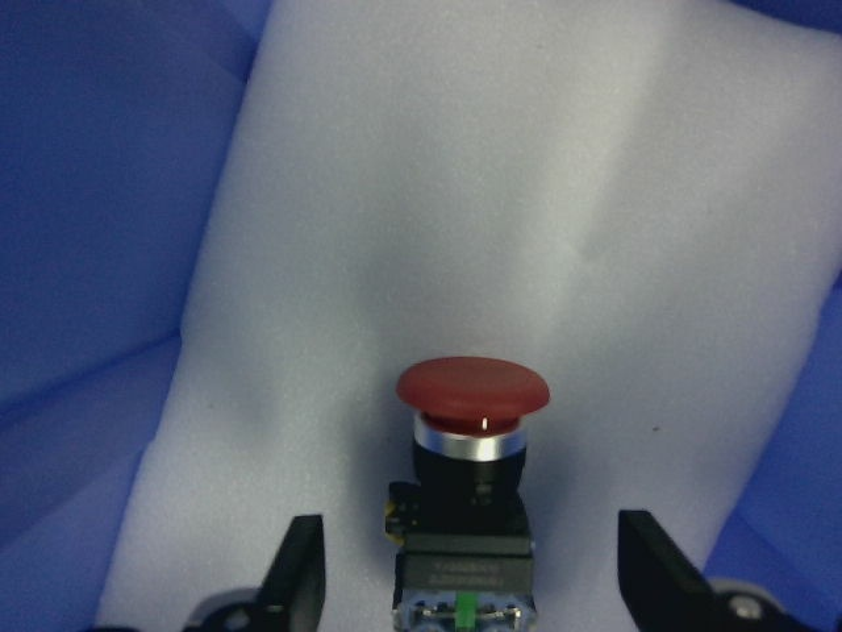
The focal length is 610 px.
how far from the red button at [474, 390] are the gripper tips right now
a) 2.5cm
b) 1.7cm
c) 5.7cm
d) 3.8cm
d

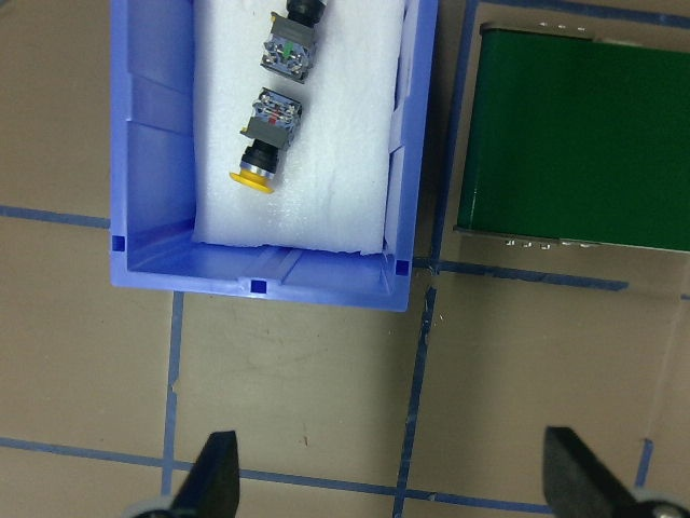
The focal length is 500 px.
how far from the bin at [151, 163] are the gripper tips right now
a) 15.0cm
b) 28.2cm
b

